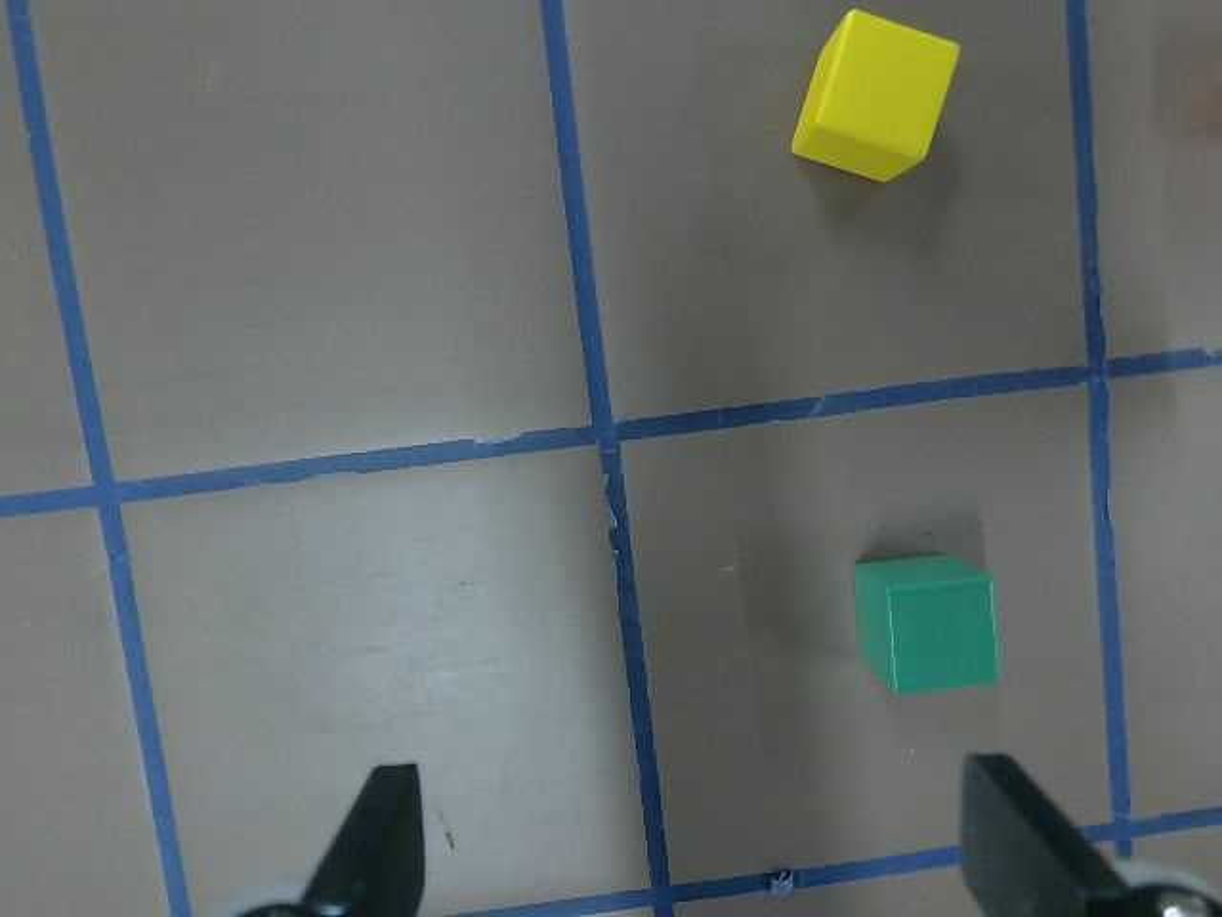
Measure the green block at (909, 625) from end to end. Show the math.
Actual size: about 6.4 cm
Edges: (858, 631), (994, 616)
Size in pixels = sqrt((994 - 858)^2 + (631 - 616)^2) = 137 px
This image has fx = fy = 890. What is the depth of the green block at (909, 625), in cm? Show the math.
Depth = focal length * actual size / size in pixels = 890 * 6.4 / 137 = 41.6 cm
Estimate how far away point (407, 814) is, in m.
0.14
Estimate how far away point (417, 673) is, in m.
0.44
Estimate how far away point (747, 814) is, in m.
0.45
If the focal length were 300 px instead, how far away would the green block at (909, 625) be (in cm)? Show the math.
Depth = focal length * actual size / size in pixels = 300 * 6.4 / 137 = 14.0 cm
